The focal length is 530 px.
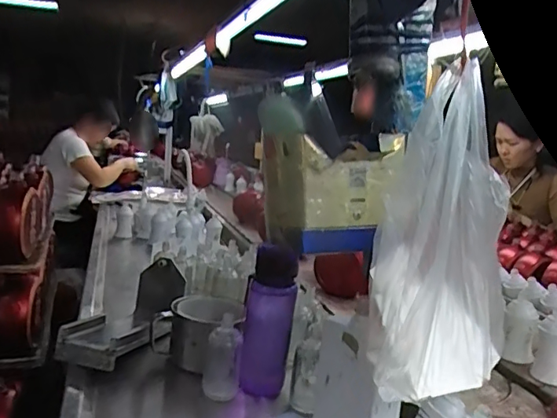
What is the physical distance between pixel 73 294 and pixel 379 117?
1.65 metres

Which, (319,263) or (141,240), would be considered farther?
(141,240)

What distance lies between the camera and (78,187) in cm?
243.5

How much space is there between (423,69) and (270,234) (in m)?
0.28

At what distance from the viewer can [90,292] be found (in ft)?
3.89

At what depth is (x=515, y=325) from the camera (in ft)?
3.06

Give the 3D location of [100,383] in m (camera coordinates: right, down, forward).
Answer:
(-0.267, 0.260, 0.789)

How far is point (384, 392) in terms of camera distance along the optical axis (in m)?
0.50

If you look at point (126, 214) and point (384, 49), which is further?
point (126, 214)

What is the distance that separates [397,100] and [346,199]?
0.510 ft

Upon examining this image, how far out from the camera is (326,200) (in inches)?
23.90

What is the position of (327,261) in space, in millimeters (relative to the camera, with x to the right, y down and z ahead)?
(114, 123, 1236)

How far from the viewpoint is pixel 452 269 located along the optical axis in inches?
20.38

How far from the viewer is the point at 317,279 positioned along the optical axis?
125.5 cm

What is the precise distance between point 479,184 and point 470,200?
20mm

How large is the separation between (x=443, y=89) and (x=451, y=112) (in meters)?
0.02

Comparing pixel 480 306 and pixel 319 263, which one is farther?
pixel 319 263

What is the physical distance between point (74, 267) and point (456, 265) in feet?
7.15

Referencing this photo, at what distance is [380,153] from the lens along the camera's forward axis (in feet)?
2.00

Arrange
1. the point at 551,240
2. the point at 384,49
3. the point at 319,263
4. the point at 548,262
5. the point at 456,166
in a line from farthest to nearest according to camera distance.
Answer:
the point at 551,240 > the point at 548,262 > the point at 319,263 > the point at 384,49 > the point at 456,166

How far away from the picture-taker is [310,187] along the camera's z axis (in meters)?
0.60

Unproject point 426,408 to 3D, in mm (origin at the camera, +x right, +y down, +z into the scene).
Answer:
(183, 245, 648)

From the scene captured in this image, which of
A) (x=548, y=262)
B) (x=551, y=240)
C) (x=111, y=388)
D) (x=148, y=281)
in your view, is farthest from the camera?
(x=551, y=240)
